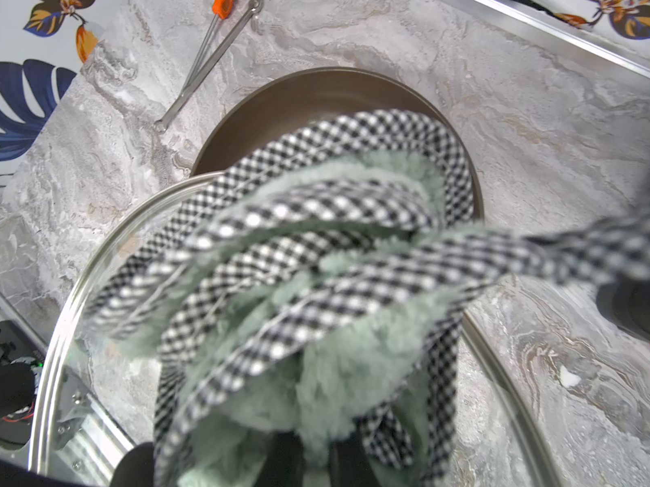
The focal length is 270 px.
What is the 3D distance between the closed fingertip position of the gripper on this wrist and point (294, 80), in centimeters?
30.0

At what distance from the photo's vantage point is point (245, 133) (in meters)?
0.324

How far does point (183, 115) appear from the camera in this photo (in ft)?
1.311

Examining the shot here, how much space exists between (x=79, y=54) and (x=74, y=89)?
0.089m

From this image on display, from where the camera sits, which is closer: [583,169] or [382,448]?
[382,448]

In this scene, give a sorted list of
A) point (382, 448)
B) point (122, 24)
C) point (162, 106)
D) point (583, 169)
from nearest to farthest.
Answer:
1. point (382, 448)
2. point (583, 169)
3. point (162, 106)
4. point (122, 24)

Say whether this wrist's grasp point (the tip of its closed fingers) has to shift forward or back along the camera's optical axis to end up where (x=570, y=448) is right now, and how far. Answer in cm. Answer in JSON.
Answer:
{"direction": "forward", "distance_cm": 20.7}

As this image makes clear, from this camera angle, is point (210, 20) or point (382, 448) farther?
point (210, 20)

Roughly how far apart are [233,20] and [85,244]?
38.7cm

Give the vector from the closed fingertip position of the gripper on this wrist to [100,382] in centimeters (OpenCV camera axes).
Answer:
(-31.1, 13.3, 27.9)

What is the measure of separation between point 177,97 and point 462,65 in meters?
0.406

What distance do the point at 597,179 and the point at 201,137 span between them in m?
0.510

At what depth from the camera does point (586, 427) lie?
0.304m

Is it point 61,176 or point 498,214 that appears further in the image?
point 61,176

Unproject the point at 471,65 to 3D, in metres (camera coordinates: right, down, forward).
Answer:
(0.191, -0.218, 0.358)

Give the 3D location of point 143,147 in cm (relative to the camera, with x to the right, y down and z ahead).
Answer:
(-27.4, -13.4, 40.2)

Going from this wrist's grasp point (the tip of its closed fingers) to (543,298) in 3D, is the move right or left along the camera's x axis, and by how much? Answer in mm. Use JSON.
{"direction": "right", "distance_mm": 252}

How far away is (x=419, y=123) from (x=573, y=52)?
1.412 ft

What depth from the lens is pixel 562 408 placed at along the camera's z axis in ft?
1.010

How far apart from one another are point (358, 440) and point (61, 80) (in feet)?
2.360

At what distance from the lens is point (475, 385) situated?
12.43 inches

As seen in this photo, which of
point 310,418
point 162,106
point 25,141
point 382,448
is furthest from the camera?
point 25,141

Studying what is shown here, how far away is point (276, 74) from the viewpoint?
0.388 m

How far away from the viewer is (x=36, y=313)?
1.331 ft

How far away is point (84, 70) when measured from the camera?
443 millimetres

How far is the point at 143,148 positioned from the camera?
0.402m

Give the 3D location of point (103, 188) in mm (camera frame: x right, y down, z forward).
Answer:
(-337, -78, 405)
